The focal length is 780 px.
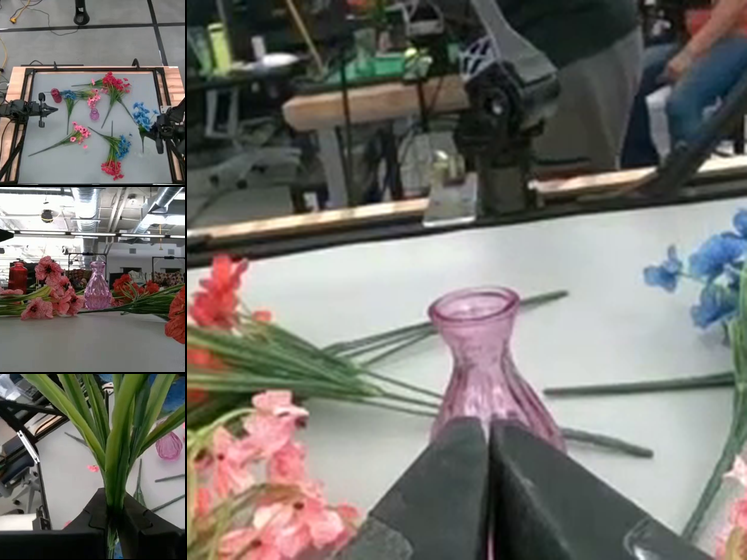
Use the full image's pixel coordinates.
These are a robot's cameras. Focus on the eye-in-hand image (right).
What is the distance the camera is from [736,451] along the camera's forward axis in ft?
1.256

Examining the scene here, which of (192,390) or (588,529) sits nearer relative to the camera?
(588,529)

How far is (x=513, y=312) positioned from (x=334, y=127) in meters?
1.873

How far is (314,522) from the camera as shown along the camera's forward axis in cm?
32.1

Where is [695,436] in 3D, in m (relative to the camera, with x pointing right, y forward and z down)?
(0.116, 0.401, 0.081)

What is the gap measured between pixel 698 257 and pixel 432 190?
1.412 ft

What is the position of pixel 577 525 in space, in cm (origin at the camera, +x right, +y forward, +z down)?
(1.0, 7.3, 2.3)

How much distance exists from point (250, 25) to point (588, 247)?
439.2cm

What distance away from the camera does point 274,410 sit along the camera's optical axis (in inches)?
13.19

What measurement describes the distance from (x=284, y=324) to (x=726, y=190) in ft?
1.409

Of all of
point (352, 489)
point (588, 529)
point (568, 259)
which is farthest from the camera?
point (568, 259)

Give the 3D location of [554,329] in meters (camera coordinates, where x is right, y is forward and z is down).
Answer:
(0.059, 0.539, 0.034)

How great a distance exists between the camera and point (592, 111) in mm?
1183

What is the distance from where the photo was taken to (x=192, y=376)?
43.7 centimetres

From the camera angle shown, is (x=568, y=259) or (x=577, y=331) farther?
(x=568, y=259)

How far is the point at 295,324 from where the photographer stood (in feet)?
1.983

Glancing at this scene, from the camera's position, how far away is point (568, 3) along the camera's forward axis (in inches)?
44.02

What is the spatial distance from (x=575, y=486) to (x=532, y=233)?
65.2cm

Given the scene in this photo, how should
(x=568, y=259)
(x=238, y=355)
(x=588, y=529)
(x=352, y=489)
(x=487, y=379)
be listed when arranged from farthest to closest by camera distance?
(x=568, y=259) → (x=238, y=355) → (x=352, y=489) → (x=487, y=379) → (x=588, y=529)

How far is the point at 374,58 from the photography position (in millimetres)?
2530

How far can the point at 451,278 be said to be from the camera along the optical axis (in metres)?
0.648

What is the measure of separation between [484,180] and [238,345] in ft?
1.171

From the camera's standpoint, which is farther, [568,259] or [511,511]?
[568,259]
